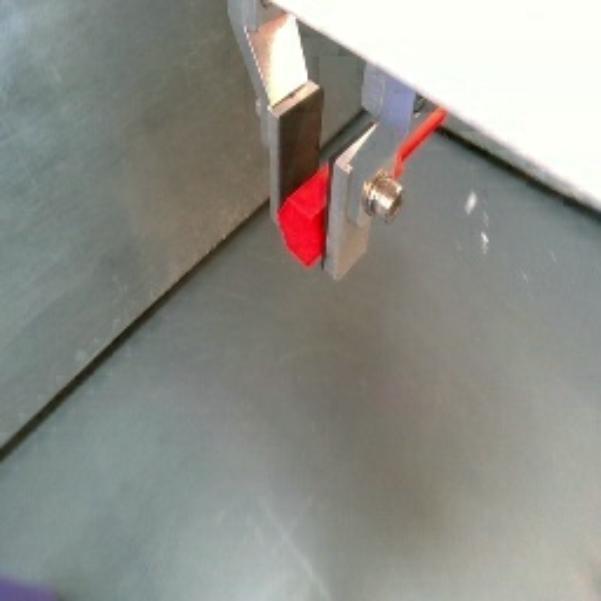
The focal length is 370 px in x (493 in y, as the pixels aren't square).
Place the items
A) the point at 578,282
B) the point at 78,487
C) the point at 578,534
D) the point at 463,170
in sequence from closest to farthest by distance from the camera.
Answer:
the point at 578,534
the point at 78,487
the point at 578,282
the point at 463,170

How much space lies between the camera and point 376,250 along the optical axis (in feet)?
0.857

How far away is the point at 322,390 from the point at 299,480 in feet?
0.134

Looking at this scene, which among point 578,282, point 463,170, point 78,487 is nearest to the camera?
point 78,487

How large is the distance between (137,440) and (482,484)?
0.618ft

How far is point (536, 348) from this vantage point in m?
0.215

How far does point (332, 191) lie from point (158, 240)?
16.2cm

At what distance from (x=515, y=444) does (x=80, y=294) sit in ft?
0.846

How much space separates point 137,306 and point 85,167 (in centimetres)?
7.1

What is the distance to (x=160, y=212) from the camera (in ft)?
0.812

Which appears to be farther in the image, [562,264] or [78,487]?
[562,264]

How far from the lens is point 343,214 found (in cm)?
12.3

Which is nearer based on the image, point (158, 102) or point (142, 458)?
point (142, 458)

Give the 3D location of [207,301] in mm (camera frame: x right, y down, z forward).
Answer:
(-59, -1, 254)

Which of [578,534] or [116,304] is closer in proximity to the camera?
[578,534]

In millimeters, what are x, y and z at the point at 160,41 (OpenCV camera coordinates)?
(-89, -132, 244)

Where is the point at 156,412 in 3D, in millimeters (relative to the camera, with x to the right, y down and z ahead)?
(-82, 49, 219)

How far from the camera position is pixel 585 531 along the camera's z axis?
17.1 centimetres

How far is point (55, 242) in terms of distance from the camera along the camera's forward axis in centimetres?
22.0

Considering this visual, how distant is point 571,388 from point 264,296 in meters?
0.186

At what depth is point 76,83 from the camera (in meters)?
0.223

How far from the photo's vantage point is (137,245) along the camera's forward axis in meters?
0.241

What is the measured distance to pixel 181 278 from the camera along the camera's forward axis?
0.872 ft
